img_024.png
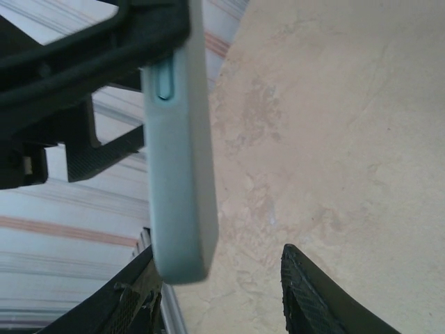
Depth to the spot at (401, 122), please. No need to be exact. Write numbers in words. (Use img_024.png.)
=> Twenty-one centimetres
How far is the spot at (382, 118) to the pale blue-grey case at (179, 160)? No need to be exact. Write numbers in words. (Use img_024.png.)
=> Twenty-three centimetres
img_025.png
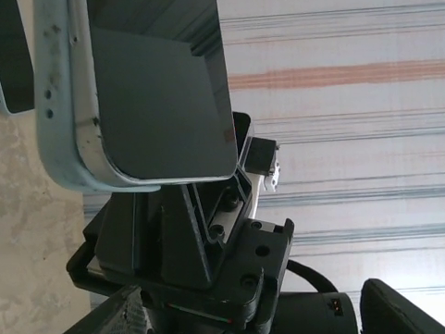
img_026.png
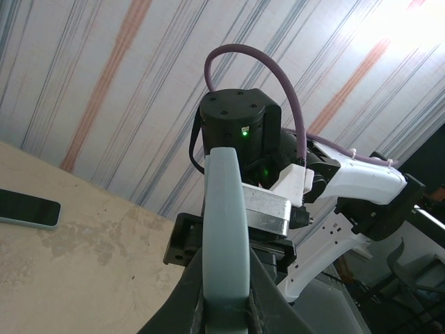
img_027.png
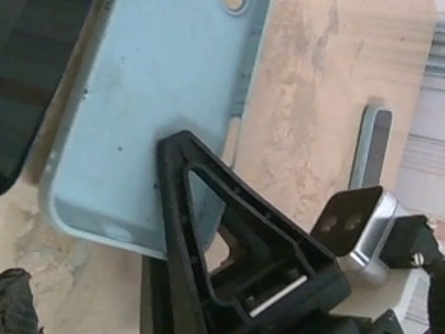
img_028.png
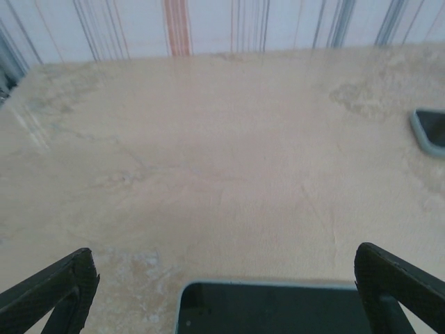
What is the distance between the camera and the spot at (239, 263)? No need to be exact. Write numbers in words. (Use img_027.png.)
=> Twenty-four centimetres
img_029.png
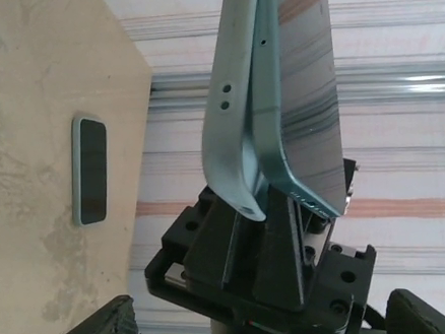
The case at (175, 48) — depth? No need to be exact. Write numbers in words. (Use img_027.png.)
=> Twenty-three centimetres
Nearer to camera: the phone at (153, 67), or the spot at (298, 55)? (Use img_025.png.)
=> The phone at (153, 67)
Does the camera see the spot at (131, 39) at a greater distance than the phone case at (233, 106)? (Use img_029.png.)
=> Yes
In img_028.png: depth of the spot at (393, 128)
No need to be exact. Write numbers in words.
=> Thirty-three centimetres
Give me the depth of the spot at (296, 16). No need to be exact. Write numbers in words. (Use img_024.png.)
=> Thirty-eight centimetres
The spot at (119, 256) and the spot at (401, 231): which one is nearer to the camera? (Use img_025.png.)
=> The spot at (119, 256)
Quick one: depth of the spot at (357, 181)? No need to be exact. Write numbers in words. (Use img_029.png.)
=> Seventy-four centimetres
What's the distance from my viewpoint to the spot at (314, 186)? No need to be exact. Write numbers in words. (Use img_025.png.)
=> Sixty-six centimetres
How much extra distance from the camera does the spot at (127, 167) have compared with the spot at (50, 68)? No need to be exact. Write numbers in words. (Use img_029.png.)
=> Twenty centimetres
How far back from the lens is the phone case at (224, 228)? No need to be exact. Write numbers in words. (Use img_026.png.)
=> Eight centimetres
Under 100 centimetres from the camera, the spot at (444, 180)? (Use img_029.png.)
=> Yes
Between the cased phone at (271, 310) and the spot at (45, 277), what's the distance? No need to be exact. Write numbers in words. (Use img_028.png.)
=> Seventeen centimetres
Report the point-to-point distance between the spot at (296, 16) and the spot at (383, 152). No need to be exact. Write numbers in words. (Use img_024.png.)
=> Twenty-six centimetres
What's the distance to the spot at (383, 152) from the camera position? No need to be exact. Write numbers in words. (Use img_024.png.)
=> Twenty-two centimetres
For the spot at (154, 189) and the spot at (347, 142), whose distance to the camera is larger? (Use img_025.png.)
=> The spot at (347, 142)
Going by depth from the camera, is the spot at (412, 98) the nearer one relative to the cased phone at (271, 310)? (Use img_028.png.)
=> No
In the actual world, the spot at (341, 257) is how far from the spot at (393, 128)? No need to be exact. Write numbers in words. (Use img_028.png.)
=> Nineteen centimetres
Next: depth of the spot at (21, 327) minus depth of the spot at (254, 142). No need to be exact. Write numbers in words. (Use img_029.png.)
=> Thirty-five centimetres
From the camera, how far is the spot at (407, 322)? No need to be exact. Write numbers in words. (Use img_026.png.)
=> Two hundred thirty-two centimetres
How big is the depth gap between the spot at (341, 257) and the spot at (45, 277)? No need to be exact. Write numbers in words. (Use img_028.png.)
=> Fifteen centimetres
